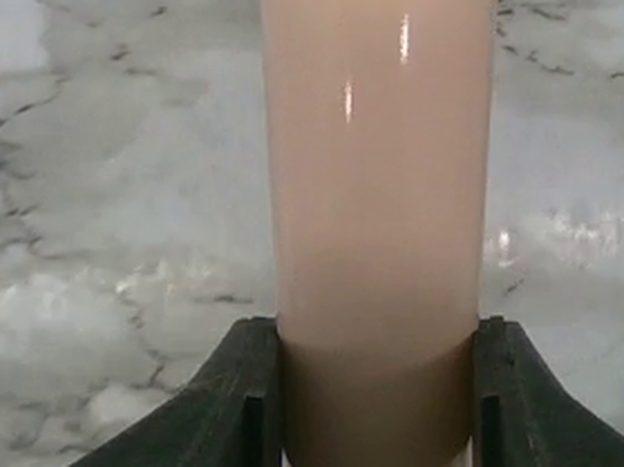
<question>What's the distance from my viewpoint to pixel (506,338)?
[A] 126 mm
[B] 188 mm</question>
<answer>[A]</answer>
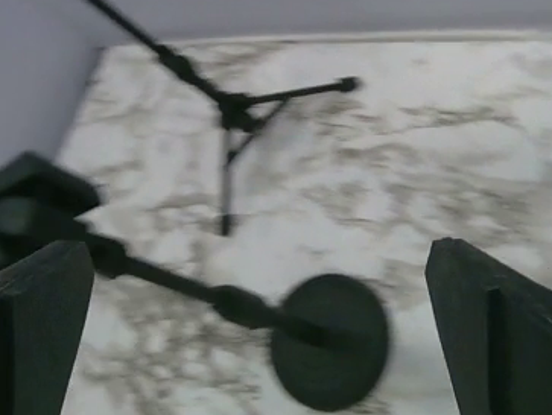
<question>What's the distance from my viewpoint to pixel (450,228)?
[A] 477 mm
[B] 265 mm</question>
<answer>[A]</answer>
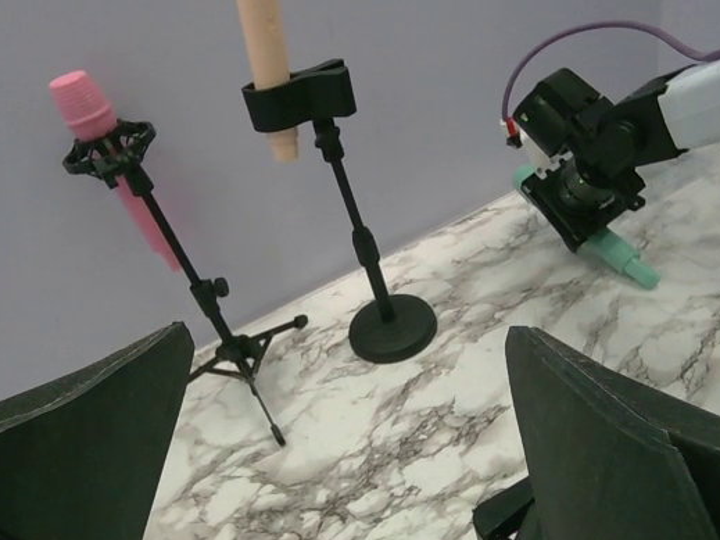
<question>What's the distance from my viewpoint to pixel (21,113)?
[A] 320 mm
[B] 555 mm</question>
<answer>[B]</answer>
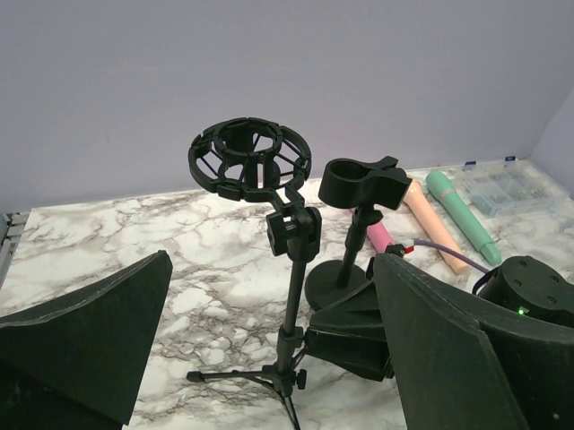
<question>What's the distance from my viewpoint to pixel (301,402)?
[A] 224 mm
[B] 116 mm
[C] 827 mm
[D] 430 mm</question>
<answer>[D]</answer>
